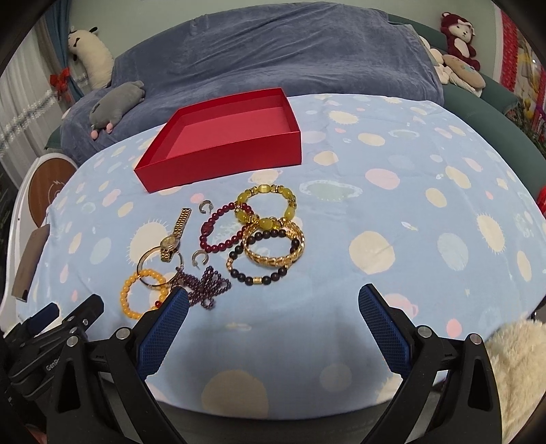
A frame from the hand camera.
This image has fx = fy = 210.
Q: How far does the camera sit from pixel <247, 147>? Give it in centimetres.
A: 24.9 centimetres.
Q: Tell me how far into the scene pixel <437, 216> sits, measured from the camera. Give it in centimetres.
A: 19.7 centimetres.
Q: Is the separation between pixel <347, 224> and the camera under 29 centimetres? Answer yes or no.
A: Yes.
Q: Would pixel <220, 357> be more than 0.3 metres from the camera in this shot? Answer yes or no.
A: No.
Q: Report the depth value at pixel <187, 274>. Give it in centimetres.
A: 19.6 centimetres.
